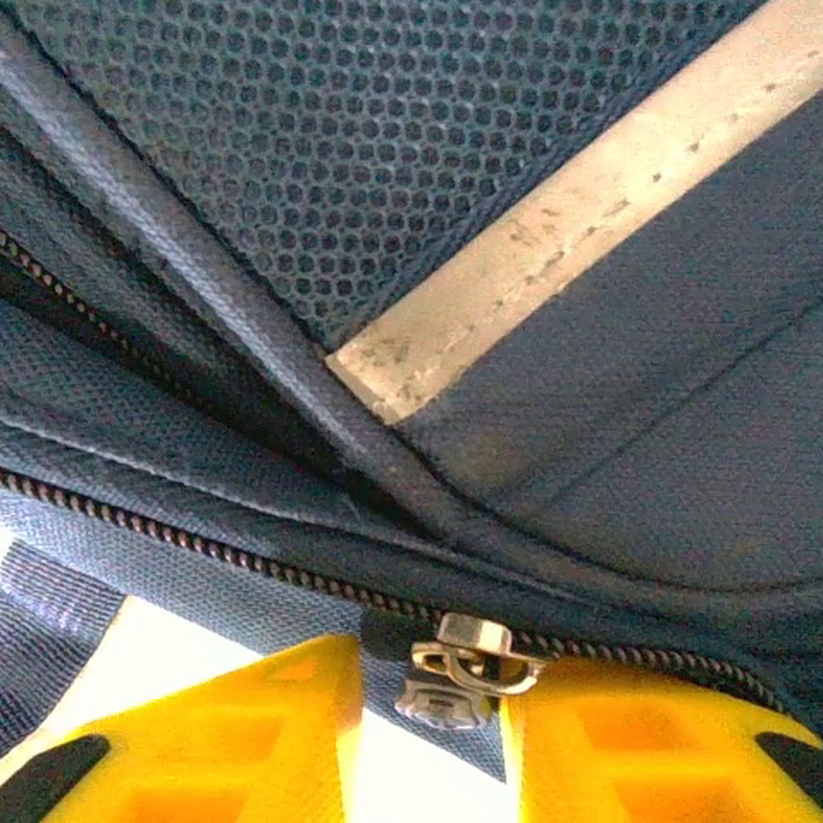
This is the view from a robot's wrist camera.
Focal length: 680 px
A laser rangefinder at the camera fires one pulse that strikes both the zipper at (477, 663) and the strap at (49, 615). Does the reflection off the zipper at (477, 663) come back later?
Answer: No
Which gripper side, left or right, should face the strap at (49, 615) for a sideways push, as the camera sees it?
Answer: Left
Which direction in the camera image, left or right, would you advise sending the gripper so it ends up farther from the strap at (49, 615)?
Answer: Right
